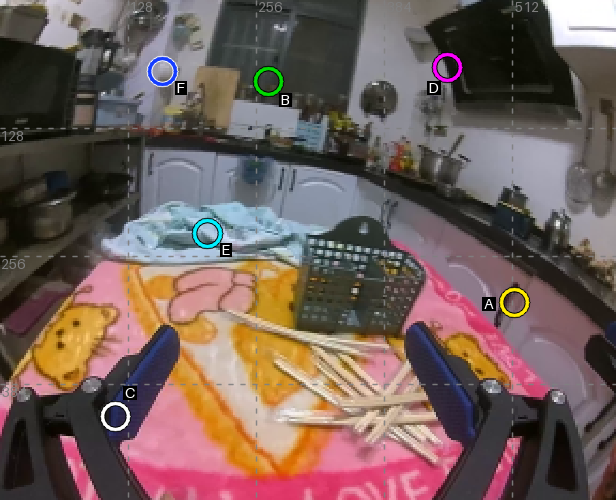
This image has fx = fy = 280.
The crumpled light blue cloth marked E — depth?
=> 55cm.
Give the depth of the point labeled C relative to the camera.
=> 5cm.
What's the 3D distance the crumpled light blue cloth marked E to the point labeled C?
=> 52cm.
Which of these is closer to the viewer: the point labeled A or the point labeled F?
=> The point labeled A.
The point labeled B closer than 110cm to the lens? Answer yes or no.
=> No.
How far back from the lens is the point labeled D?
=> 123cm.
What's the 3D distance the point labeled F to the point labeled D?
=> 178cm.
